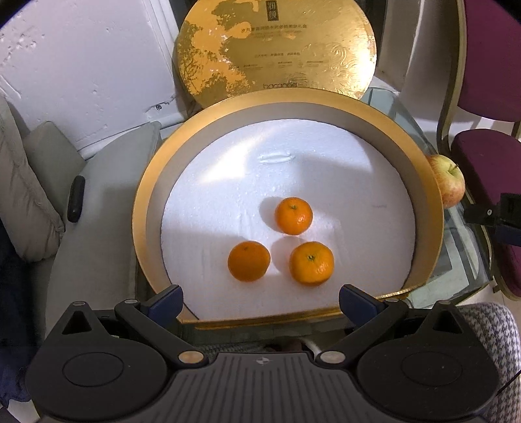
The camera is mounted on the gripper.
> How much jaw opening does the orange at 248,259 require? [cm]
approx. 4.3 cm
> Of the orange at 248,259 and the gold lid, which has the smaller depth?
the orange
